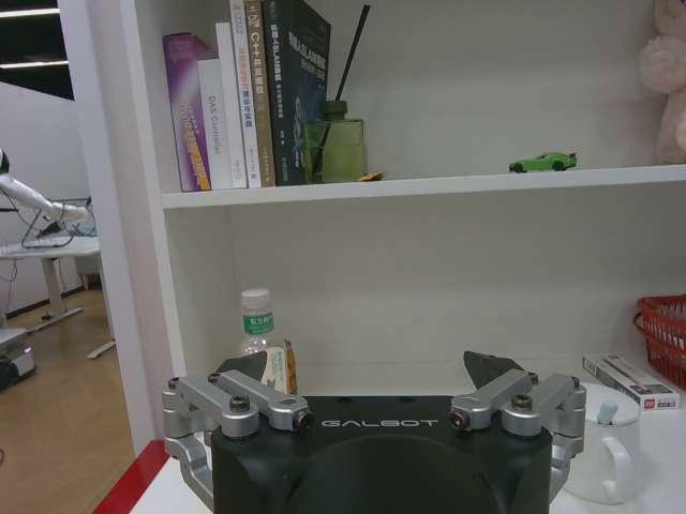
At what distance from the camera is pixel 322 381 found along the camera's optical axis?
0.75 meters

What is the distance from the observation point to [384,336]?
2.620 feet

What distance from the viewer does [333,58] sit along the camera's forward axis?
70.7 centimetres

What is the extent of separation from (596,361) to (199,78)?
0.76 metres

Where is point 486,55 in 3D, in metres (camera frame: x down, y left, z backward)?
(-0.343, -0.232, -0.691)

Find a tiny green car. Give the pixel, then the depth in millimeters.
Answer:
(543, 163), 542 millimeters

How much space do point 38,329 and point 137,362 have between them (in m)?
3.44

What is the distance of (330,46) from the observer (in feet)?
2.31

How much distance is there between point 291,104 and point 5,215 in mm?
4354

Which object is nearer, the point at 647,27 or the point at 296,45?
the point at 296,45

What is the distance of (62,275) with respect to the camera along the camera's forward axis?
454.3cm

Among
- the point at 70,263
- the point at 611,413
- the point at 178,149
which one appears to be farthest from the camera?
the point at 70,263

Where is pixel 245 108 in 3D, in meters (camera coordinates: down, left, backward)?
(-0.203, 0.130, -0.552)

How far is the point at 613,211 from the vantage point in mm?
726

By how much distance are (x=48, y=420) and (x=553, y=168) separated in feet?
8.32

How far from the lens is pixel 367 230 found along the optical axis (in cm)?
76.1

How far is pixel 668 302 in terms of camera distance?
2.433 ft

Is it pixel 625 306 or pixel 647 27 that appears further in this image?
pixel 625 306
